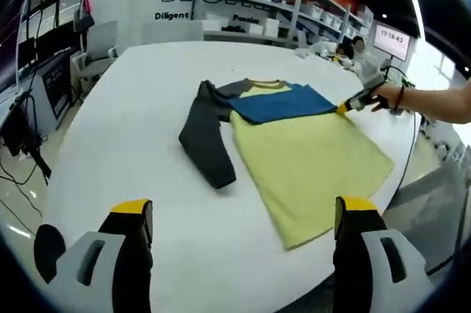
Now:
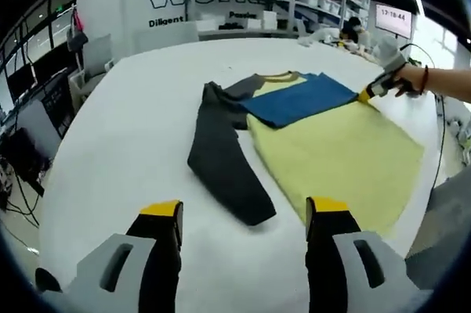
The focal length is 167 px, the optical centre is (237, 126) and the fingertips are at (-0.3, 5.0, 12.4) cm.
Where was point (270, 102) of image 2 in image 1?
[254, 103]
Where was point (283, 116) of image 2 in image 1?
[262, 115]
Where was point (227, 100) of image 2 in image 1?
[217, 97]
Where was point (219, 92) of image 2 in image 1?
[212, 90]
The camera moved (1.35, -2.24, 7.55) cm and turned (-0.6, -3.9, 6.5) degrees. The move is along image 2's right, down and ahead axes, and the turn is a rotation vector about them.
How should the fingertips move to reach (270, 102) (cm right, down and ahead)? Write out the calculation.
Same point in image 1: (254, 103)
Lens distortion: small
With the camera's turn undone = (254, 103) rotated by (0.6, 3.9, -6.5) degrees = (263, 99)
Disparity in x = 263 - 270 = -7 px, too small to triangulate
Depth by eye ~ 31.3 cm
Right of the camera ~ 6.4 cm
Down from the camera ~ -4.7 cm
From the fingertips = (right, down, depth) - fingertips = (6.4, -4.7, 31.3) - (-0.3, 5.0, 12.4) = (6.7, -9.7, 18.9) cm
Between the fingers? no
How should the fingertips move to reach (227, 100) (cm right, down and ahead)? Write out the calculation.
Same point in image 1: (217, 97)
Lens distortion: small
With the camera's turn undone = (217, 97) rotated by (0.6, 3.9, -6.5) degrees = (225, 97)
Disparity in y = 97 - 100 = -3 px, too small to triangulate
Depth by eye ~ 30.2 cm
Right of the camera = (x - centre x) * depth / focal length = (227 - 237) * 30.2 / 167 = -1.8 cm
Down from the camera = (y - centre y) * depth / focal length = (100 - 126) * 30.2 / 167 = -4.7 cm
From the fingertips = (right, down, depth) - fingertips = (-1.8, -4.7, 30.2) - (-0.3, 5.0, 12.4) = (-1.5, -9.7, 17.8) cm
Between the fingers? no
